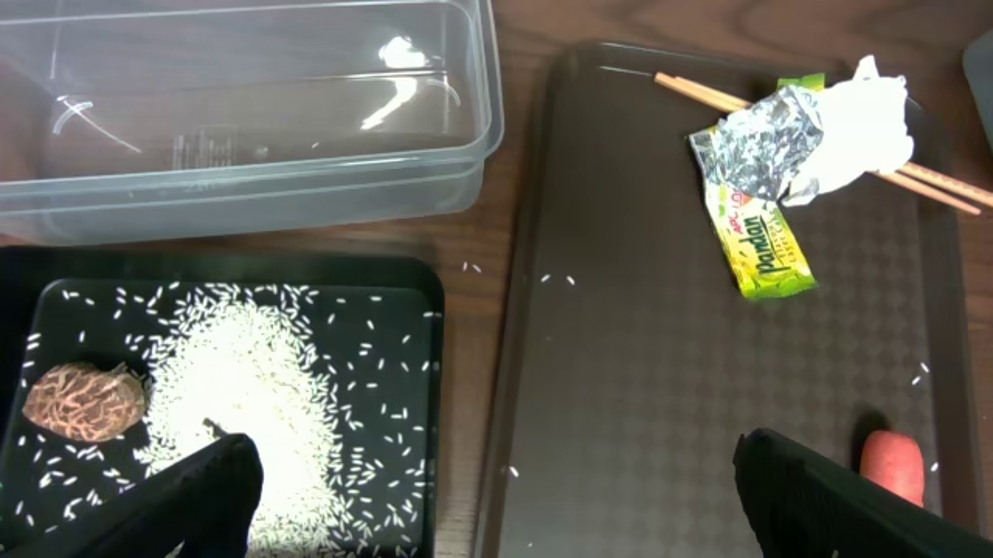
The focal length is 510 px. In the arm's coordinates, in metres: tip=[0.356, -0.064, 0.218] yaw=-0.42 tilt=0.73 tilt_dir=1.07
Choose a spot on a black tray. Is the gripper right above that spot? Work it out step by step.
Black tray: pixel (653, 365)
Going straight down, the gripper lands at: (471, 432)
Gap right in the image ≈ 0.116 m
Gap up in the image ≈ 0.043 m
Image right, in the arm's axes = (cos(yaw), sin(yaw)) = (cos(-0.42), sin(-0.42)) = (0.913, -0.408)
Image up, in the arm's axes = (-sin(yaw), cos(yaw)) = (0.408, 0.913)
Move = gap right · image right + gap up · image up = 0.116 · (0.913, -0.408) + 0.043 · (0.408, 0.913) = (0.123, -0.008) m
Goal = tip + move = (0.356, -0.064) + (0.123, -0.008) = (0.479, -0.072) m
Length of the move = √(0.123² + (-0.008)²) = 0.123 m
Lined up (within 0.02 m)? 0.123 ≥ 0.02, so no
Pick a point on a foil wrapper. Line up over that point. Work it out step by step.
Foil wrapper: pixel (753, 149)
Going straight down, the gripper lands at: (471, 432)
Gap right in the image ≈ 0.180 m
Gap up in the image ≈ 0.181 m
Image right, in the arm's axes = (cos(yaw), sin(yaw)) = (cos(-0.42), sin(-0.42)) = (0.913, -0.408)
Image up, in the arm's axes = (-sin(yaw), cos(yaw)) = (0.408, 0.913)
Move = gap right · image right + gap up · image up = 0.180 · (0.913, -0.408) + 0.181 · (0.408, 0.913) = (0.238, 0.092) m
Goal = tip + move = (0.356, -0.064) + (0.238, 0.092) = (0.594, 0.028) m
Length of the move = √(0.238² + 0.092²) = 0.255 m
Lined up before the move (within 0.02 m)? 0.255 ≥ 0.02, so no
